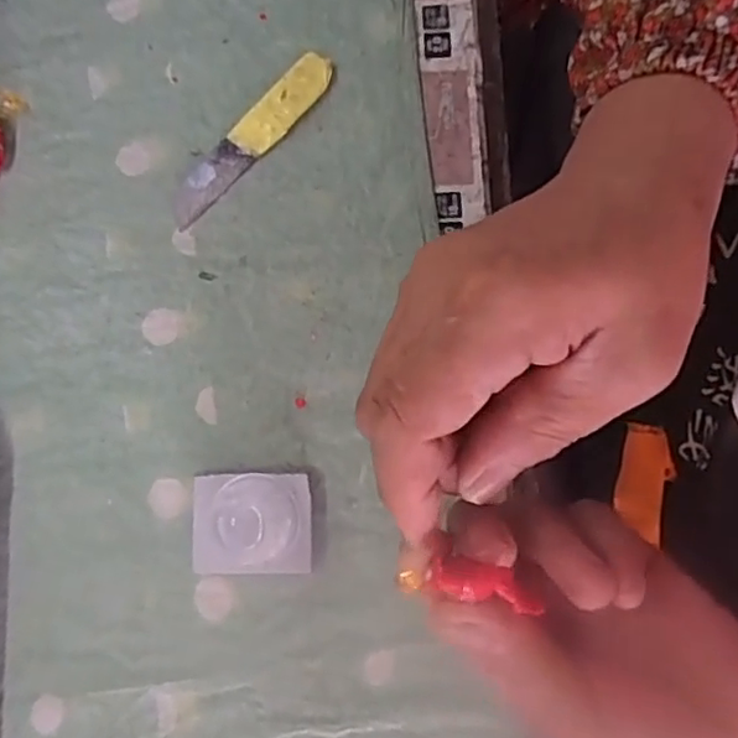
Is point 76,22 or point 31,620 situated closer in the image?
point 31,620

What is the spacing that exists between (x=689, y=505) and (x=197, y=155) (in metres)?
0.279

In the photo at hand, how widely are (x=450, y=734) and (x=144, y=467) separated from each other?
0.171 metres

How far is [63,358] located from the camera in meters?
0.322

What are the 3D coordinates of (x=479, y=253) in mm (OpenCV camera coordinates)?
(30, -32, 199)

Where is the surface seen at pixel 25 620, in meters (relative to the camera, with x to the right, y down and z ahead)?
(-0.149, 0.108, 0.305)

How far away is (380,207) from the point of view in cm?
33.4

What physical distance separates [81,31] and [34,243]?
0.111 metres

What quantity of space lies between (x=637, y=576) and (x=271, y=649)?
15.2cm

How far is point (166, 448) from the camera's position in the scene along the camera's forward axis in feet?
1.038

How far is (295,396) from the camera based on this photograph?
32.1cm

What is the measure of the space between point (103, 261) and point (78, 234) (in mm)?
19

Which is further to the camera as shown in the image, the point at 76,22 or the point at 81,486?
the point at 76,22

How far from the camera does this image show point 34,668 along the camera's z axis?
0.989ft

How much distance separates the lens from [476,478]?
225 mm

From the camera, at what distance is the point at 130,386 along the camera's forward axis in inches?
12.58

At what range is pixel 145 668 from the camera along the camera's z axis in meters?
0.302

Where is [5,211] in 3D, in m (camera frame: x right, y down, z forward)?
(-0.175, -0.076, 0.332)

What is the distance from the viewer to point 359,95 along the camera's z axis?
1.116 feet

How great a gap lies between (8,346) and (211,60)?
0.169 meters
